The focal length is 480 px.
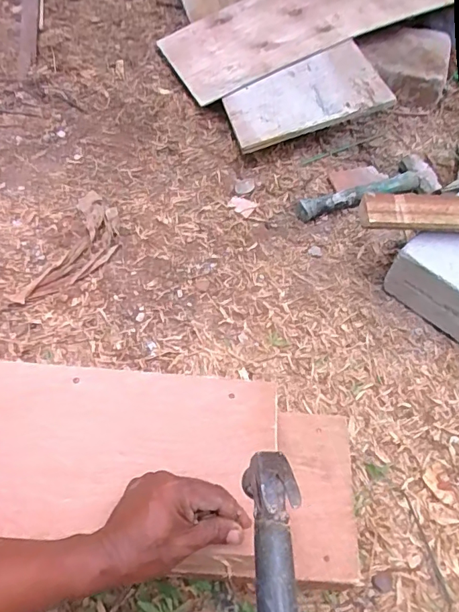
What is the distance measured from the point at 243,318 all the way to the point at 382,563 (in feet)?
1.277

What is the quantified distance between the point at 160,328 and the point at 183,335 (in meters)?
0.038

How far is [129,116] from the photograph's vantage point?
1.091 meters

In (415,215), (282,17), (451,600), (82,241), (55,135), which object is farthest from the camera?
(282,17)

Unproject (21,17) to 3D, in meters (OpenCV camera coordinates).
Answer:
(-0.605, -0.838, 1.398)

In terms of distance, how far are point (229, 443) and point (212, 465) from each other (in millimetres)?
29

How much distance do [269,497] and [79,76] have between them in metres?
1.213

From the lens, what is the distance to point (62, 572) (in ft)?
1.152

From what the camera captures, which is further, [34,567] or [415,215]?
[415,215]

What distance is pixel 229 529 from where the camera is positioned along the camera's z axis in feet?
1.391

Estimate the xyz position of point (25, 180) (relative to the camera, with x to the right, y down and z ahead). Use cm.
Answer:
(-39.7, -24.6, 94.0)

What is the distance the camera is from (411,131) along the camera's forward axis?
1.094m

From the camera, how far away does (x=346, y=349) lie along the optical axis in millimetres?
758

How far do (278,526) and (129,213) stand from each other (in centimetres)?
70.2

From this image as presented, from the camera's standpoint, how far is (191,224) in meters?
0.900

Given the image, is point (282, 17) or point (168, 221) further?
point (282, 17)

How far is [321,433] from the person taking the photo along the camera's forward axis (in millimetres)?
597

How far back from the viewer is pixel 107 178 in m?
0.957

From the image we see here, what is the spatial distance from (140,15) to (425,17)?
75.8 cm

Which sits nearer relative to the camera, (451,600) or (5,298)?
(451,600)

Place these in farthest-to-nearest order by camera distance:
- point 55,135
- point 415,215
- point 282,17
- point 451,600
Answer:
1. point 282,17
2. point 55,135
3. point 415,215
4. point 451,600

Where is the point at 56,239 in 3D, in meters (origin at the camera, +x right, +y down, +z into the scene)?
(-0.309, -0.120, 0.863)

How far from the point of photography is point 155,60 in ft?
4.064
